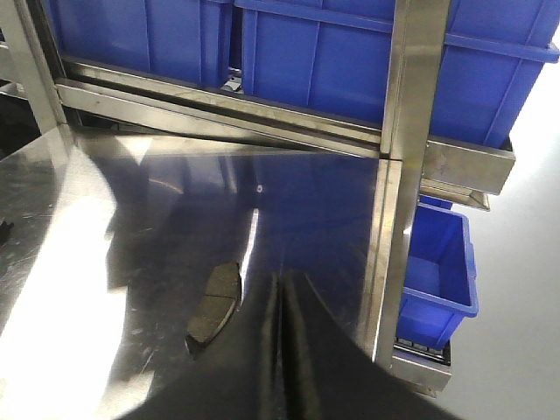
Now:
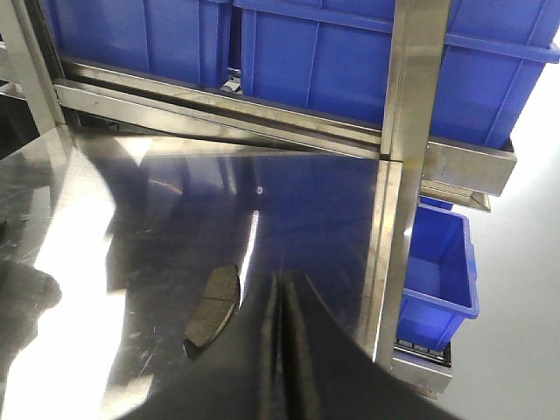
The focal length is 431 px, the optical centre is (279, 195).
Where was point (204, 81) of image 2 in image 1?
[205, 81]
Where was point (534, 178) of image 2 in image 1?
[533, 178]
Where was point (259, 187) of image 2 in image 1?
[259, 186]
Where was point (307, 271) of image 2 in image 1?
[307, 269]
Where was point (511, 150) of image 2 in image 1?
[510, 150]
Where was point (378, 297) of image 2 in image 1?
[378, 294]
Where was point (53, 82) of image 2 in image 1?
[55, 82]
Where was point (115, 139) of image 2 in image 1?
[117, 138]
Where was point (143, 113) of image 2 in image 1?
[145, 112]
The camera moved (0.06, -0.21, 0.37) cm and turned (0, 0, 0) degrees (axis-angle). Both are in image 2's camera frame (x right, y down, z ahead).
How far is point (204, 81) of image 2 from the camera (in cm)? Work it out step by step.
Match in image 1: (205, 81)
Lens distortion: small
Without the rotation = (205, 81) rotated by (0, 0, 0) degrees = (205, 81)
Parallax in x = 205 - 204 = 1 px, too small to triangulate
Depth: about 77.4 cm
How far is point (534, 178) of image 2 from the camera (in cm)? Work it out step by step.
Match in image 1: (533, 178)
Lens distortion: small
Without the rotation = (533, 178) rotated by (0, 0, 0) degrees = (533, 178)
Parallax in x = 533 - 534 = -1 px, too small to triangulate
Depth: about 204.3 cm
